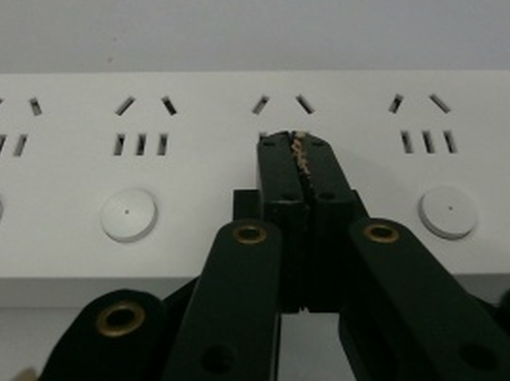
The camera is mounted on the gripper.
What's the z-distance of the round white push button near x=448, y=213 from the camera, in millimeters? 106
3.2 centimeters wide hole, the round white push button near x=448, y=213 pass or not Yes.
